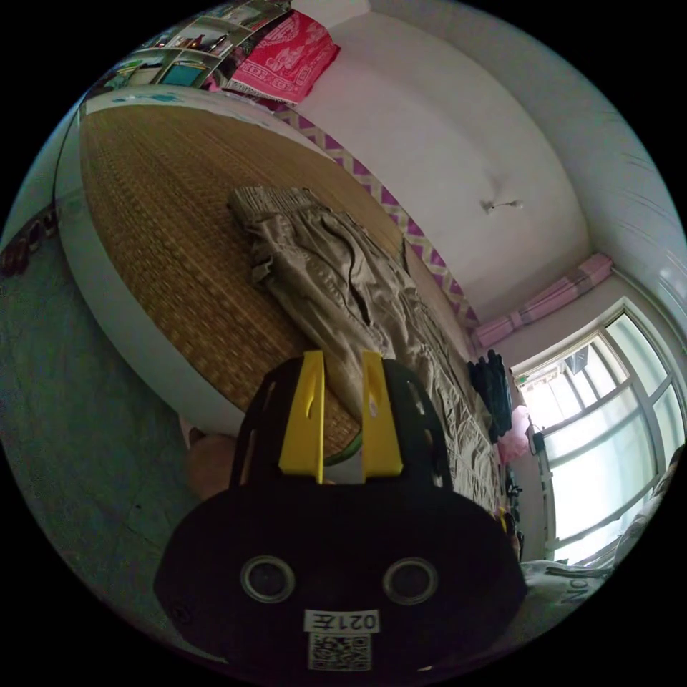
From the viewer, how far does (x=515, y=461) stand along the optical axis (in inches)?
43.36

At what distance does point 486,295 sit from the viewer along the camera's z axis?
2.094m

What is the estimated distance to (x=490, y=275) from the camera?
192.2 cm

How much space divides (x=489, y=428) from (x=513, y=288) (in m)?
2.004

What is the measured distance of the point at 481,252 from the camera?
179.3 centimetres

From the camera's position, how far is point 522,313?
5.986ft

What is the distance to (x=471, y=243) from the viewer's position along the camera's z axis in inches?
69.23

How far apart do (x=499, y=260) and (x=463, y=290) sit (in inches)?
23.09

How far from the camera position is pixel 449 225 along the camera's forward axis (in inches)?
66.84

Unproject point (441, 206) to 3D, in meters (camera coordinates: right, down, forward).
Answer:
(0.932, -1.423, 1.583)

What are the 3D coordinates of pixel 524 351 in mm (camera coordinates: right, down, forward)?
(1984, 16, 1759)

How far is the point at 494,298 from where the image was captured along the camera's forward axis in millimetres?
2083

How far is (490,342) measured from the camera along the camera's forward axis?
6.896 feet

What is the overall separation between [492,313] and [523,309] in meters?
0.439

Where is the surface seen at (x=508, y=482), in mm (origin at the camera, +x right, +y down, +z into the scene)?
(1166, 967, 987)
